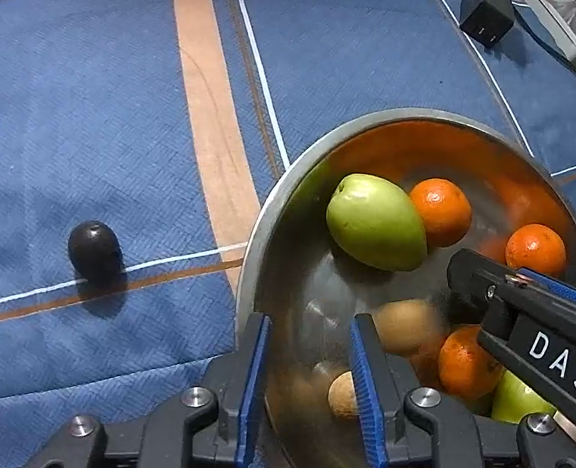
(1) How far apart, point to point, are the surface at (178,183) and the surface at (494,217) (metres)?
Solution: 0.189 metres
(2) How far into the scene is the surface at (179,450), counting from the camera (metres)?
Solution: 0.063 metres
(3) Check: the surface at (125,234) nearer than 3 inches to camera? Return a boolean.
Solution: False
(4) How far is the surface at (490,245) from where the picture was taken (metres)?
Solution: 0.215 metres
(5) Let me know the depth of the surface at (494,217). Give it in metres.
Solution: 0.220 metres
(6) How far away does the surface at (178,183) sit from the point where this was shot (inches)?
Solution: 7.1 inches
